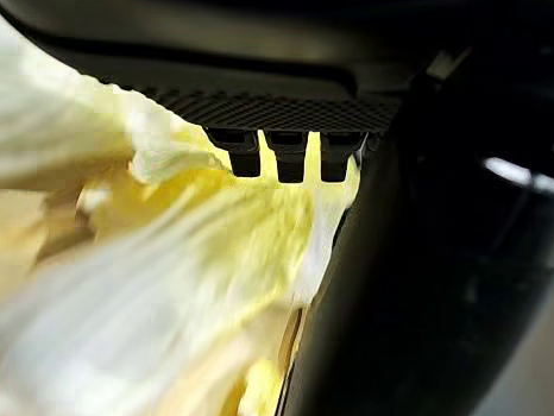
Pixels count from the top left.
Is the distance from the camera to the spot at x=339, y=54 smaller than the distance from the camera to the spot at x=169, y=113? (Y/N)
Y
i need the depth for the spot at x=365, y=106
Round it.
7 cm
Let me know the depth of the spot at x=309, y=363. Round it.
7 cm
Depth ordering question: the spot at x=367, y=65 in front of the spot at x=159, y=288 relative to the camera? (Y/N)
Y
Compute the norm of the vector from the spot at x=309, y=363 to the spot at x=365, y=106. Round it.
5 cm
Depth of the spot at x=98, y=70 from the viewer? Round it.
7 cm
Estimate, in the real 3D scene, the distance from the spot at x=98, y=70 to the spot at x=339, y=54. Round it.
4 cm
